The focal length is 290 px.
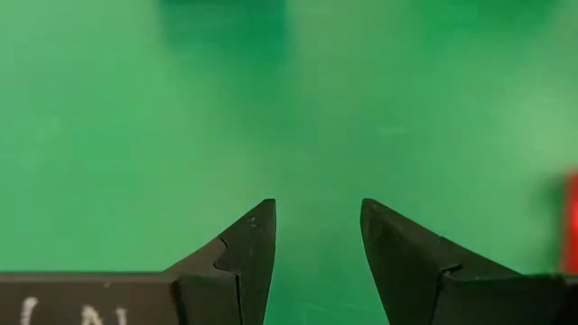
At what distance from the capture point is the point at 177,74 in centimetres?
18.0

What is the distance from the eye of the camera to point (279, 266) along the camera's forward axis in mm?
142

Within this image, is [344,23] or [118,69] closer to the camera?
[118,69]

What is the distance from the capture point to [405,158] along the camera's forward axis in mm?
167

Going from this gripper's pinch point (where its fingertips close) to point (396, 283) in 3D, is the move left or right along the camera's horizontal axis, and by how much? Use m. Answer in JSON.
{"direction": "right", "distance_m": 0.018}

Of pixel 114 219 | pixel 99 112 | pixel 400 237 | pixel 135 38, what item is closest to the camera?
pixel 400 237

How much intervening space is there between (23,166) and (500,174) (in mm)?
262

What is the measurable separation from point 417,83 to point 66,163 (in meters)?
0.210

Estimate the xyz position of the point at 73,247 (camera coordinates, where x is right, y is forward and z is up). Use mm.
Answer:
(-106, 140, -40)

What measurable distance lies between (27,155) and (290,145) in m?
0.142

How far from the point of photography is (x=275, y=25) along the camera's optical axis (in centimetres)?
19.8

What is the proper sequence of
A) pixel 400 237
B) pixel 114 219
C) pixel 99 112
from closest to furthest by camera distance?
pixel 400 237, pixel 114 219, pixel 99 112

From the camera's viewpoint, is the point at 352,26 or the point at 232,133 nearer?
the point at 232,133

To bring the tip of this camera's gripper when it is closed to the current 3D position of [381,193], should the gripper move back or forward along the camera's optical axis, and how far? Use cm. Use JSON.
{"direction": "forward", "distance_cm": 4.9}

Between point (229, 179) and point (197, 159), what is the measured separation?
2.2 cm

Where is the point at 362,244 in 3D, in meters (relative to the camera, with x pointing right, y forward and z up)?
(0.036, 0.148, -0.040)

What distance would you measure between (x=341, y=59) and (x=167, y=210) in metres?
0.140

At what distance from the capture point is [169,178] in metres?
0.155

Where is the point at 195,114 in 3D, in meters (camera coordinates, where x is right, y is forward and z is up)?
(-0.056, 0.170, 0.030)

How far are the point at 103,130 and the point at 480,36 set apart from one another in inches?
9.97

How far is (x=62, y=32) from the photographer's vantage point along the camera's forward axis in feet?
0.613

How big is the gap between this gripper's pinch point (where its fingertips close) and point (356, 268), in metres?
0.051

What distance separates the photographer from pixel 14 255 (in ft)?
0.451

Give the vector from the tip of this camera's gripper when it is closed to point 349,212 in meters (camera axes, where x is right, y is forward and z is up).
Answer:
(0.021, 0.044, -0.006)

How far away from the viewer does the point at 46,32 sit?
0.186m

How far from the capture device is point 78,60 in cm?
18.0
